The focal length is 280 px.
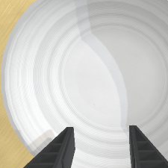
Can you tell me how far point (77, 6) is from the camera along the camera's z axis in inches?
7.33

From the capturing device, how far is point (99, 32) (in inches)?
7.97

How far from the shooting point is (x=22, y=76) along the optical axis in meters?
0.204

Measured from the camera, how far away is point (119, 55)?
0.203 meters

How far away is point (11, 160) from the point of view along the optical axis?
0.259 metres
